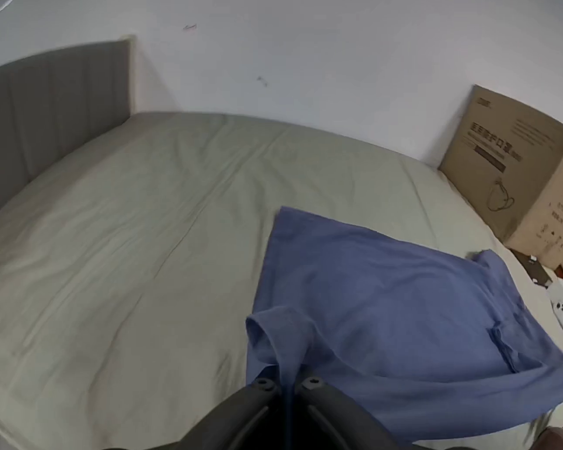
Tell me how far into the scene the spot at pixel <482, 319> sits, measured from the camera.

about 32.9 cm

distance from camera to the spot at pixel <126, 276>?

about 29.0 cm

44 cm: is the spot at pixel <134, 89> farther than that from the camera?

yes

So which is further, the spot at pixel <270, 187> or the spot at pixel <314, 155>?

the spot at pixel <314, 155>

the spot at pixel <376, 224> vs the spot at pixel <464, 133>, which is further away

the spot at pixel <464, 133>

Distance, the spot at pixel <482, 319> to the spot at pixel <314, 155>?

about 61.8 cm

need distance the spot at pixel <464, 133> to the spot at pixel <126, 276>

about 134.0 cm

